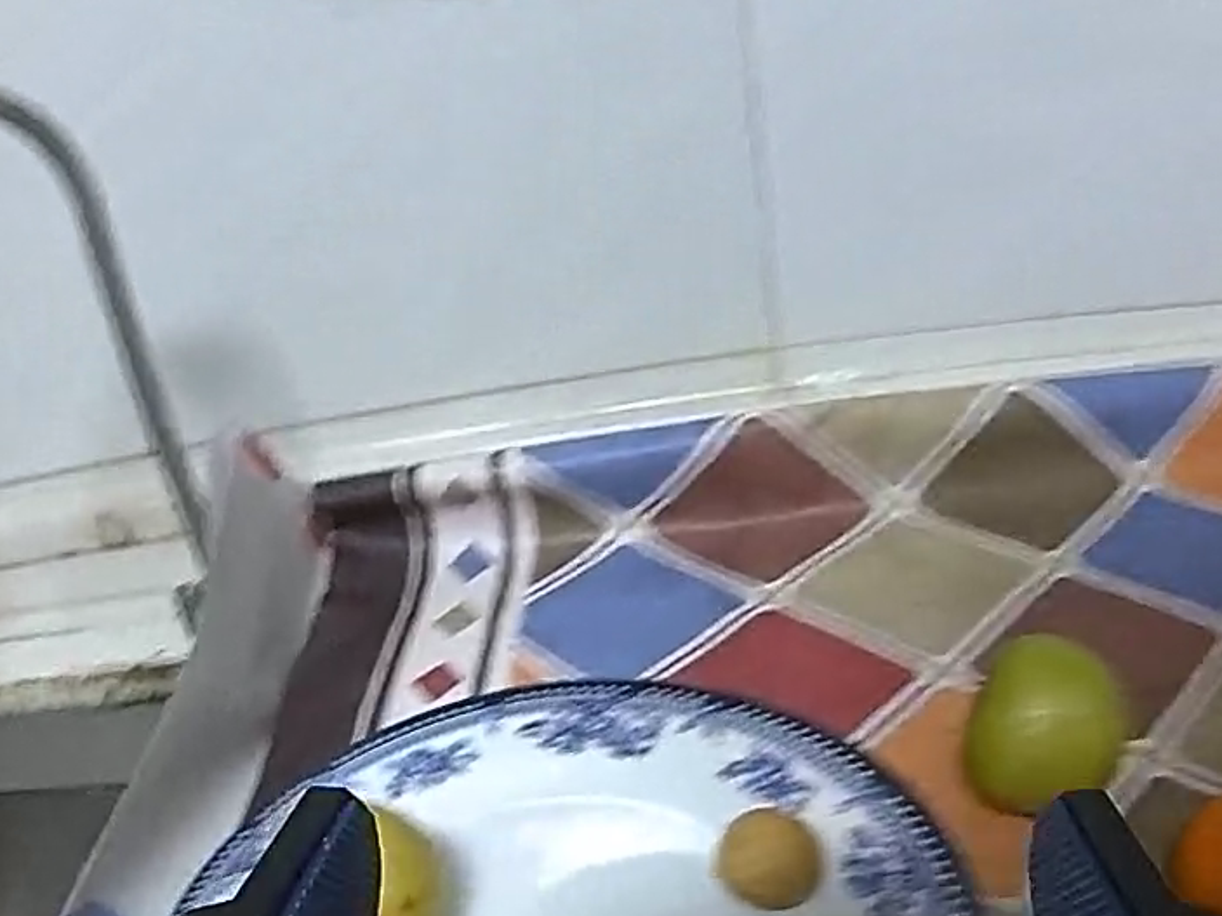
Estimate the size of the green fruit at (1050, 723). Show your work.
Real size ~ 4.8 cm
Opposite edges: (1017, 812), (1080, 646)
Apparent size = sqrt((1080 - 1017)**2 + (812 - 646)**2) = 178 px
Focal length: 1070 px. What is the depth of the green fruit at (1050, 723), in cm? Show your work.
Depth = focal length * real size / apparent size = 1070 * 4.8 / 178 = 28.9 cm
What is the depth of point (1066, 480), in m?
0.428
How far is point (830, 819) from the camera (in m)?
0.282
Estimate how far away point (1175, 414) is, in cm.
42.6
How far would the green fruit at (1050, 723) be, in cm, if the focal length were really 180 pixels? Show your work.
Depth = focal length * real size / apparent size = 180 * 4.8 / 178 = 4.9 cm
